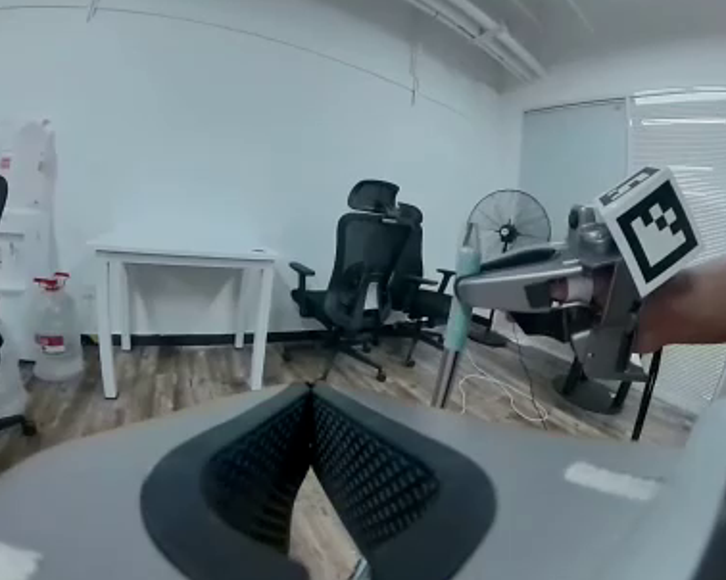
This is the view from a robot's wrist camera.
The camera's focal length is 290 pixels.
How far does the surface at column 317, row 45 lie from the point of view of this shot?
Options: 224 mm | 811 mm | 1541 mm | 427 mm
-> 1541 mm
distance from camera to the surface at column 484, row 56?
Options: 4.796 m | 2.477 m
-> 2.477 m
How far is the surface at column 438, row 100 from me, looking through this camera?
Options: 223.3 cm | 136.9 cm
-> 223.3 cm
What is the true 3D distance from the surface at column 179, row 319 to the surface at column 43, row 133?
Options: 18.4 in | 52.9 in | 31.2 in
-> 52.9 in
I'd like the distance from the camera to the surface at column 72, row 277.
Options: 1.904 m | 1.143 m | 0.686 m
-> 1.143 m
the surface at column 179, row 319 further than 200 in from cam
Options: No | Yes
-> No
